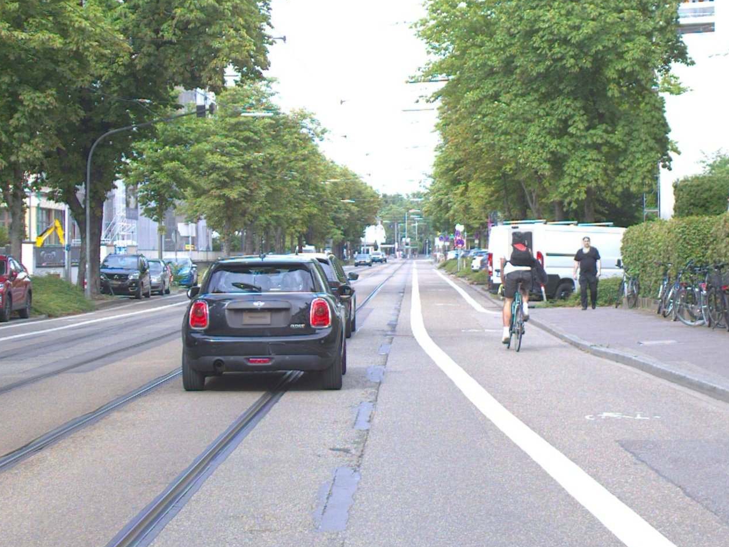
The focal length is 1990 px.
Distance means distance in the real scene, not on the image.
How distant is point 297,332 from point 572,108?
44.3 meters

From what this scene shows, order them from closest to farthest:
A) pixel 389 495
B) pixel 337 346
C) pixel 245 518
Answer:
pixel 245 518
pixel 389 495
pixel 337 346

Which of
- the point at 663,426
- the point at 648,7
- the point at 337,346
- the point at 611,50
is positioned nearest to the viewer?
the point at 663,426

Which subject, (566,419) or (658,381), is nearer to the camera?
(566,419)

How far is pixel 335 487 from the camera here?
12.6 meters

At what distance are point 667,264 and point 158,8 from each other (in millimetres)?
23131

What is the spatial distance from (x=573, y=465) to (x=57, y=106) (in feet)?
133

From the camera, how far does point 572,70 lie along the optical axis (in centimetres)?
6367

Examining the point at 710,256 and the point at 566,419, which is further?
the point at 710,256

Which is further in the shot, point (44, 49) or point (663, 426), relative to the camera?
point (44, 49)

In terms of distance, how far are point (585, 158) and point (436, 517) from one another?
172 feet

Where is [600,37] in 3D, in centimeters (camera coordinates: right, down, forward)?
(730, -724, 6166)

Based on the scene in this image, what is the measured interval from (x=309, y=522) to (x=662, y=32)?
189 feet

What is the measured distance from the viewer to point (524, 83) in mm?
66604

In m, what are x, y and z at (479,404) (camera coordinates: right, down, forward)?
(1.10, 1.25, 19.11)

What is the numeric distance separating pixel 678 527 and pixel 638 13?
5186 centimetres

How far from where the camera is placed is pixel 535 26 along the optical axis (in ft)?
205

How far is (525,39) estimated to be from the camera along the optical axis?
216 feet

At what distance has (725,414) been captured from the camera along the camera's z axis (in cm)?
1826

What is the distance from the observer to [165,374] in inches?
931

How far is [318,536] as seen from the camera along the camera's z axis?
10.5 meters

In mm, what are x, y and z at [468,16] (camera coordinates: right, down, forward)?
(4122, -10137, 79035)

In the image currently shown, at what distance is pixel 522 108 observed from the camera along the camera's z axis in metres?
63.2
